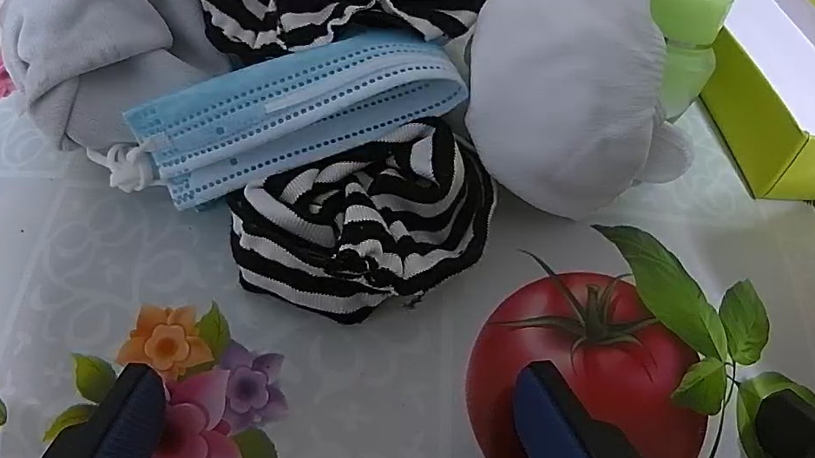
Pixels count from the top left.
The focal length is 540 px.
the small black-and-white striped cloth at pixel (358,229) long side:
0.067 m
